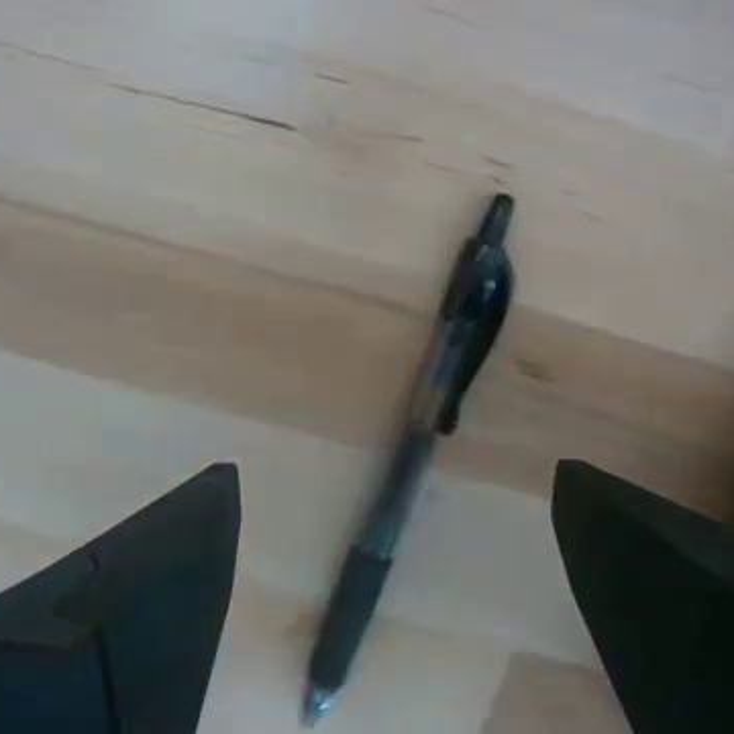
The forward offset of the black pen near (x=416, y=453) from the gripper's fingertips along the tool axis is 4.3cm.
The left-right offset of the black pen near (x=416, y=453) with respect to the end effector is 0.9cm right.
